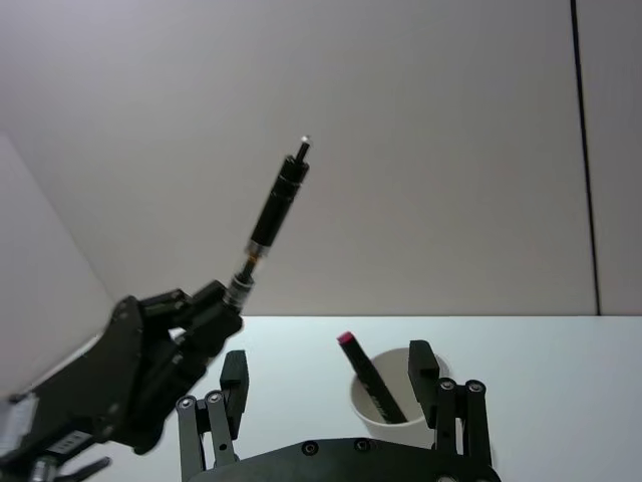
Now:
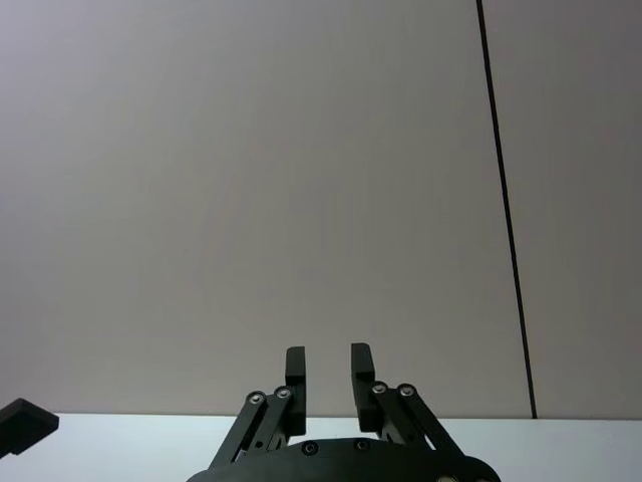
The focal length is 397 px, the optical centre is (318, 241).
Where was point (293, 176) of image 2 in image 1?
[372, 96]
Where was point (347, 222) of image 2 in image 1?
[423, 137]
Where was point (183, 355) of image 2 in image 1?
[277, 265]
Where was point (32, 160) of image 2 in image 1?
[146, 100]
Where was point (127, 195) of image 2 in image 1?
[226, 125]
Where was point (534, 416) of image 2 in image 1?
[598, 312]
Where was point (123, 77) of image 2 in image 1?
[219, 17]
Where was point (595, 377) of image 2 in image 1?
out of view
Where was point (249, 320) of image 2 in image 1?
[334, 232]
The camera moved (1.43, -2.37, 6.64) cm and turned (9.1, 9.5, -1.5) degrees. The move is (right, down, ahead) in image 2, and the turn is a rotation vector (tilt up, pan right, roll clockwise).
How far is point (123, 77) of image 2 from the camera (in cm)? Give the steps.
In image 1: (219, 17)
Lens distortion: small
With the camera's turn undone = (219, 17) rotated by (-9.1, -9.5, 1.5) degrees = (161, 81)
Parallax in x = 161 - 123 = 38 px
Pixels from centre = 161 - 318 = -157 px
Depth = (focal length * move right - pixels from centre * move ahead) / parallax = (397 * 1.43 - (-157) * 6.64) / 38 = (567.71 - (-1042.48)) / 38 = 1610.19 / 38 = 42.4 cm
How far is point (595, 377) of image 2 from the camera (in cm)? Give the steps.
In image 1: out of view, so can't triangulate
Estimated depth ≈ 39.3 cm
